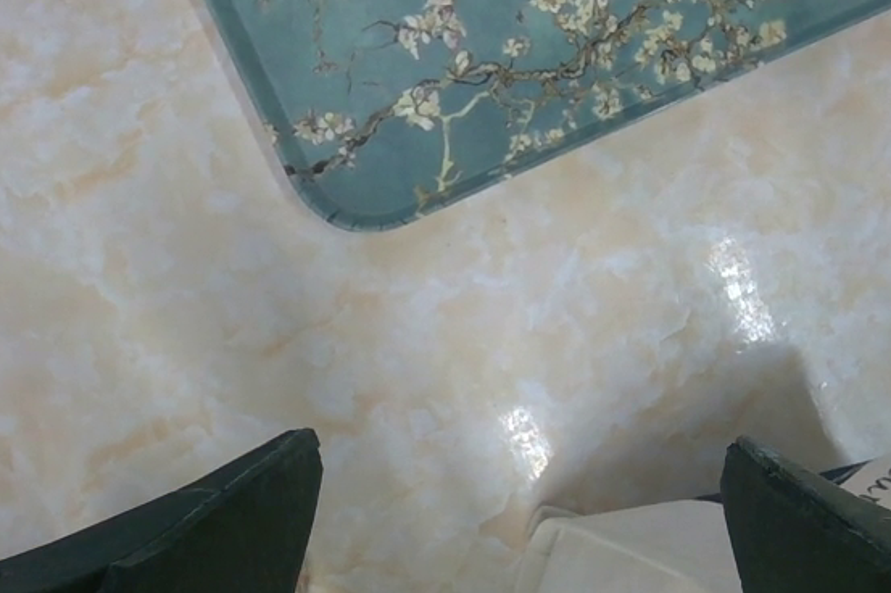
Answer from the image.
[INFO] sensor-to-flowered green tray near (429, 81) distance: 38.0 cm
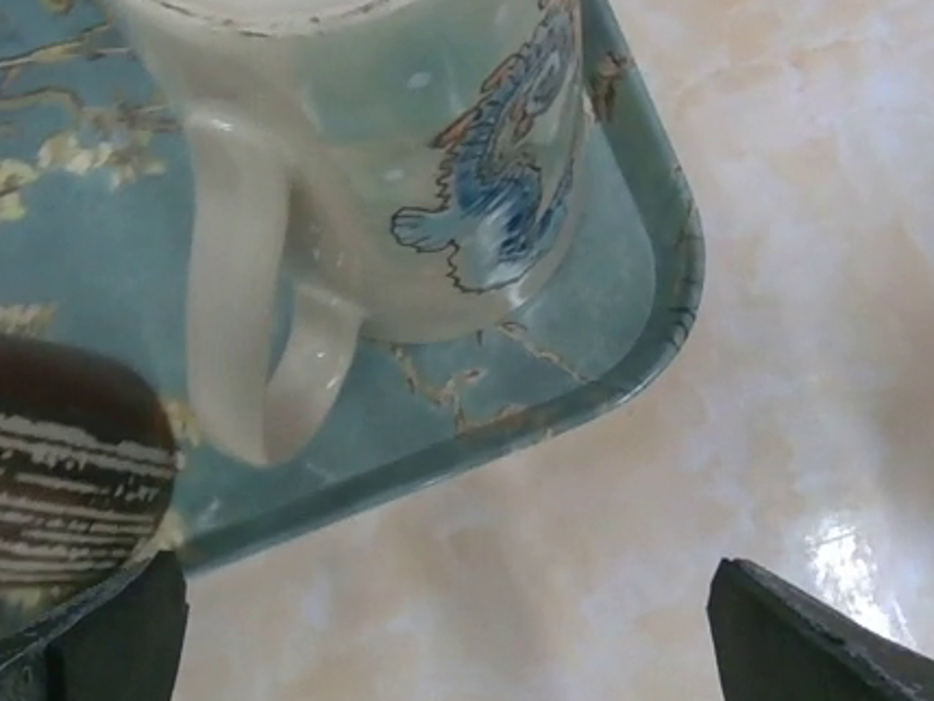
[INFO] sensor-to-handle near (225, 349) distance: 18.2 cm
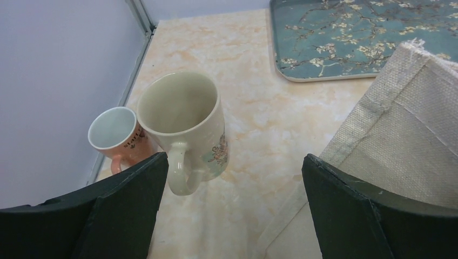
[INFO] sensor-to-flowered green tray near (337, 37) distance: 47.4 cm
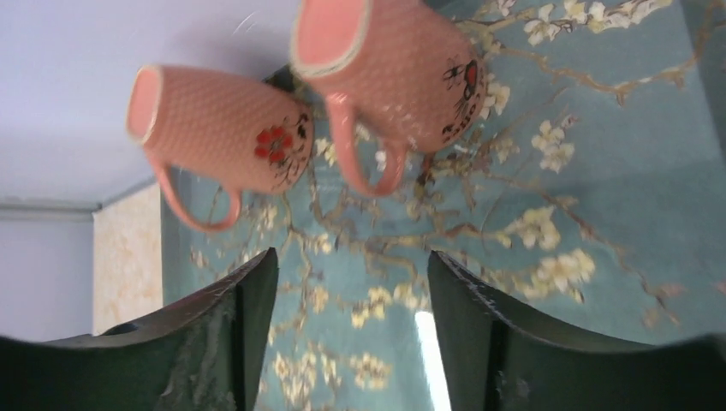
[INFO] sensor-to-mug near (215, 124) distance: 22.5 cm
